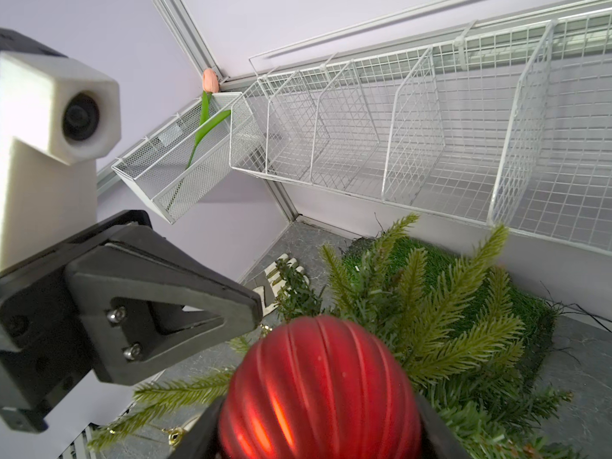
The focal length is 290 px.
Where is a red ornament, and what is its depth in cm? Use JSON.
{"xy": [319, 426], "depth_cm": 6.4}
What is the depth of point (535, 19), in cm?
24.1
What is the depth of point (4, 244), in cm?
11.2
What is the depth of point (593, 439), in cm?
35.5
